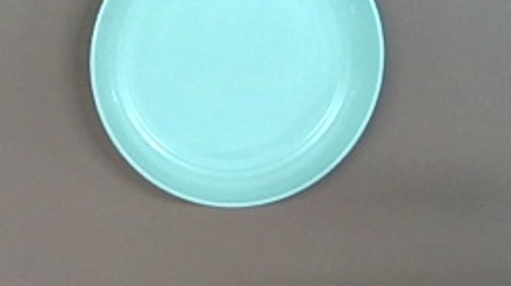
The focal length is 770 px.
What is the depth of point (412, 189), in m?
0.570
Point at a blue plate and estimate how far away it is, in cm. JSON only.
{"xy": [237, 50], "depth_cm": 53.8}
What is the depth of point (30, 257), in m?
0.585
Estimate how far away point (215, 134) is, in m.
0.553
